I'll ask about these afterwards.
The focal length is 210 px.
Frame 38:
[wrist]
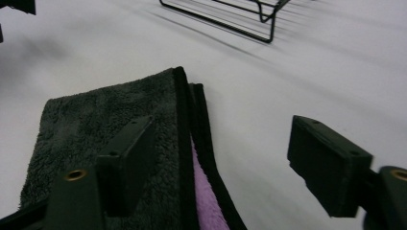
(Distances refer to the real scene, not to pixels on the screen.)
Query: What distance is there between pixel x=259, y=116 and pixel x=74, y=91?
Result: 0.208 m
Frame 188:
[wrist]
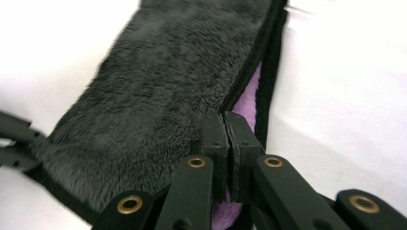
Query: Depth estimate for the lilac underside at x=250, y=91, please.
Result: 0.147 m
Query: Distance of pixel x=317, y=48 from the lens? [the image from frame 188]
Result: 0.163 m
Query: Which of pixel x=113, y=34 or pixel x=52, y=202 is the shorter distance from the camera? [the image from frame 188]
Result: pixel x=52, y=202
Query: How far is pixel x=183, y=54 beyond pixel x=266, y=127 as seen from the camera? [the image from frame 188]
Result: 0.036 m
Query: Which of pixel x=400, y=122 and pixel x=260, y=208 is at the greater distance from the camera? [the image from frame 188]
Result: pixel x=400, y=122
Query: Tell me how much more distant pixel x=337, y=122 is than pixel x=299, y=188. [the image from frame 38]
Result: 0.023 m
